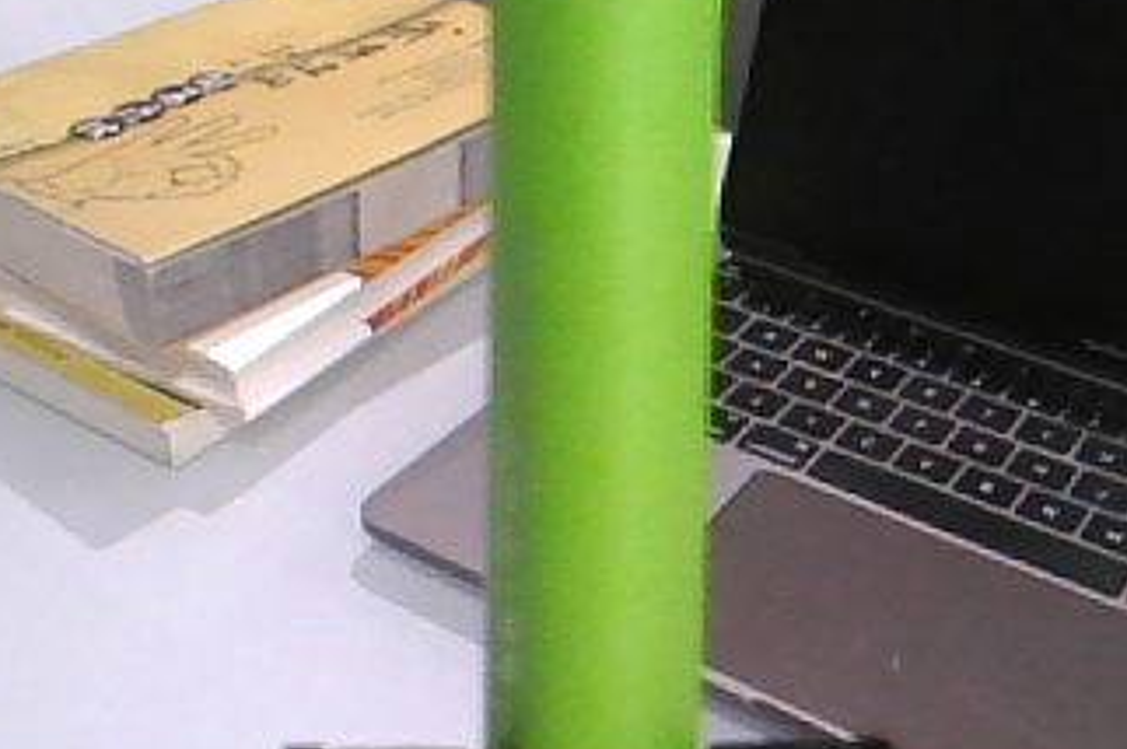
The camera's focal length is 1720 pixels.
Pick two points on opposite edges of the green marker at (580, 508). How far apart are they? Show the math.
Actual span ≈ 1.3 cm
Edges: (496, 508), (706, 510)
Span in the image = sqrt((706 - 496)^2 + (510 - 508)^2) = 210 px
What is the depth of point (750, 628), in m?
0.448
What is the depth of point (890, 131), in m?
0.576
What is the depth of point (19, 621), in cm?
44.9
